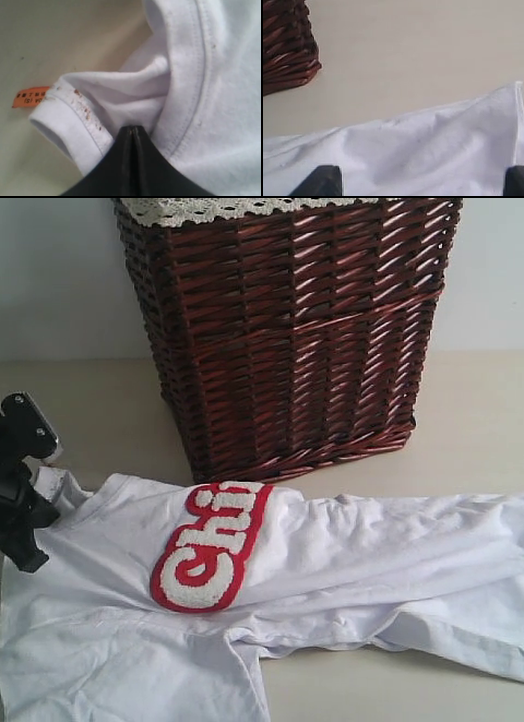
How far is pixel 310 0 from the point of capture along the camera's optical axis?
66.6 cm

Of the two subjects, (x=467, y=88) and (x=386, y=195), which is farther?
(x=467, y=88)

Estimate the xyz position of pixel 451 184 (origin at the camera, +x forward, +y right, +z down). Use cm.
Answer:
(35.5, 4.5, 6.6)

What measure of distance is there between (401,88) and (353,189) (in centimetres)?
13.3

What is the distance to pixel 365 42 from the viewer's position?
0.55 meters

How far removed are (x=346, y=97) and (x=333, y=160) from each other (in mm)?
90

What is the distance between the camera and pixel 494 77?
17.94 inches

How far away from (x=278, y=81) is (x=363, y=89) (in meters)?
0.09

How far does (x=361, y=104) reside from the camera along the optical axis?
45.2cm

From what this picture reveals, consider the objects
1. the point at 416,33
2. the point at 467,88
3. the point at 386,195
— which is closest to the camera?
the point at 386,195

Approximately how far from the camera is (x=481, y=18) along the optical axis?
0.56 metres

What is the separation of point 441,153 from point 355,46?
0.696 ft

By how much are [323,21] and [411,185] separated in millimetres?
320

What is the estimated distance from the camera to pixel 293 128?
0.44 m

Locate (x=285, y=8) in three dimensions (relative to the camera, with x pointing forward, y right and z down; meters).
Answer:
(0.453, -0.105, -0.088)

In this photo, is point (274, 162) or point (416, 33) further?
point (416, 33)

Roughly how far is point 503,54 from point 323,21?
24.9 cm

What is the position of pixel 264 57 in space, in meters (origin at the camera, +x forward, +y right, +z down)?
(0.466, -0.128, -0.041)

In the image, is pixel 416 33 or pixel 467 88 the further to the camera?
pixel 416 33

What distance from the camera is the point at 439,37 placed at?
533 millimetres

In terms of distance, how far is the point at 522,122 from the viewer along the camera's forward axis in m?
0.40

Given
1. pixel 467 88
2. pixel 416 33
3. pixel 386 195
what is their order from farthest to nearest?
1. pixel 416 33
2. pixel 467 88
3. pixel 386 195

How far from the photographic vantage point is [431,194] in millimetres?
350
